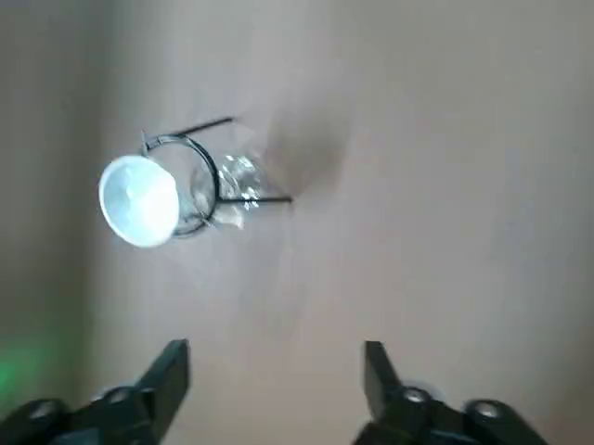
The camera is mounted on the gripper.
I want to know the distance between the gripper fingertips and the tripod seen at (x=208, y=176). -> ~0.302 meters
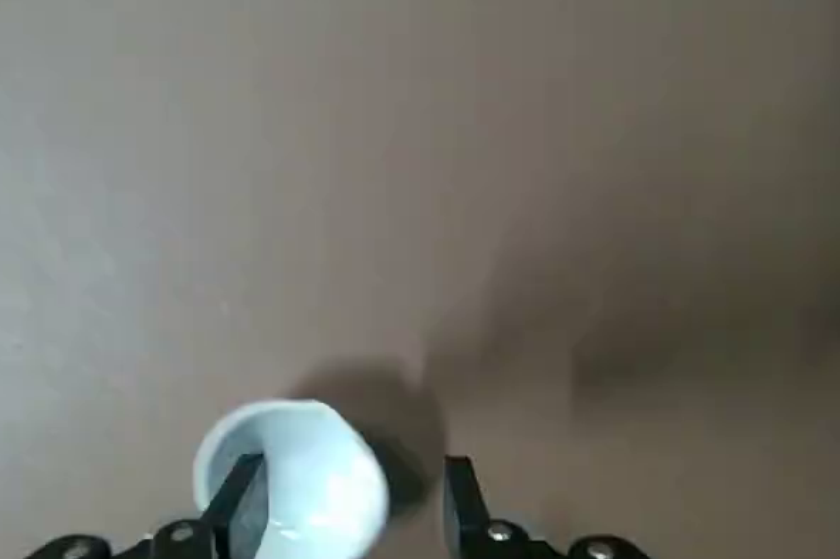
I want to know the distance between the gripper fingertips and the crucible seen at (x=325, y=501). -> ~0.052 meters
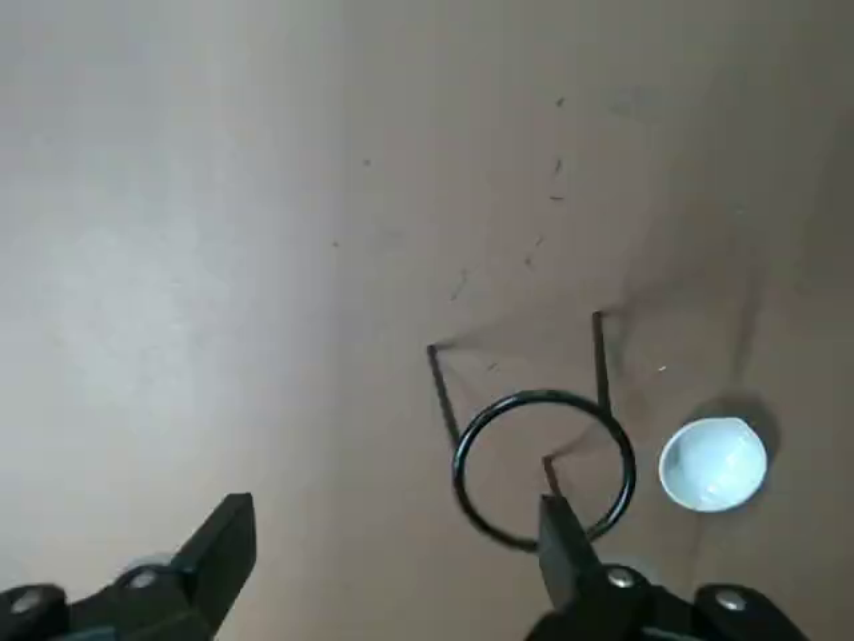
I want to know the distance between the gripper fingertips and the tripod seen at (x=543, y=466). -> ~0.232 meters
